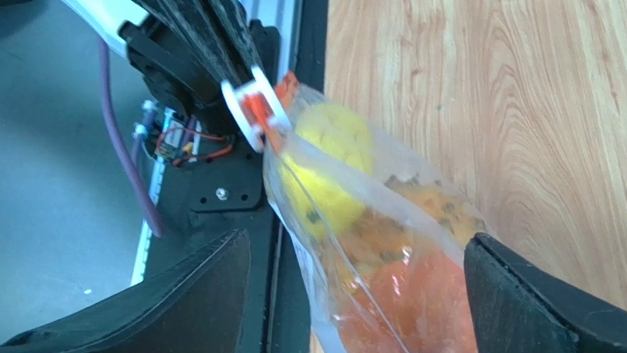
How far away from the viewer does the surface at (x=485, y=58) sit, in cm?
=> 44.1 cm.
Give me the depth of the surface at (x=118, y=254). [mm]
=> 473 mm.
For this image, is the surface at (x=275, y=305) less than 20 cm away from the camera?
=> No.
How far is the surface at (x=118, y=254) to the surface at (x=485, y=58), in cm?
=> 37.8 cm.
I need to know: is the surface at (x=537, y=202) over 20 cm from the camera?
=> Yes.
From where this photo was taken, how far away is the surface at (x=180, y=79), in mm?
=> 366 mm.
